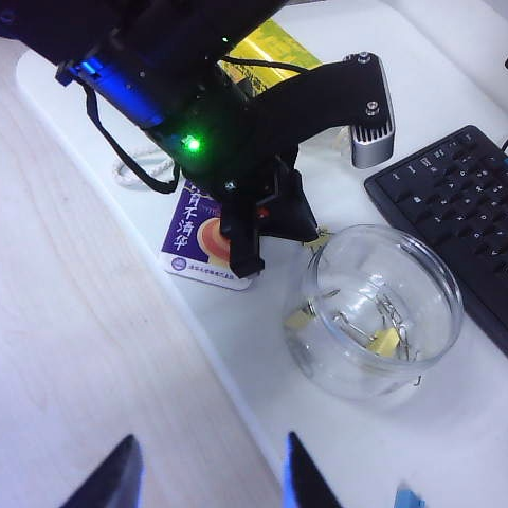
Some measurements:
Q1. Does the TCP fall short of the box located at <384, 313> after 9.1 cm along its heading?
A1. Yep.

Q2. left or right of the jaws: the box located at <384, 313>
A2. Right.

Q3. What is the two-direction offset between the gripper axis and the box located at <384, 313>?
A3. Right: 9.7 cm, down: 14.8 cm.

